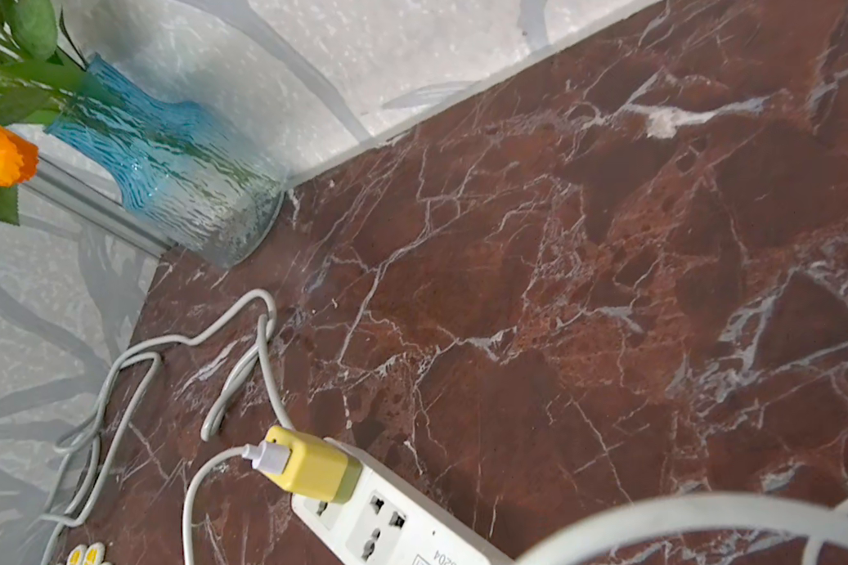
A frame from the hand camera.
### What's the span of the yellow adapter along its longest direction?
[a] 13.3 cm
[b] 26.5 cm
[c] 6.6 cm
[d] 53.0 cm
c

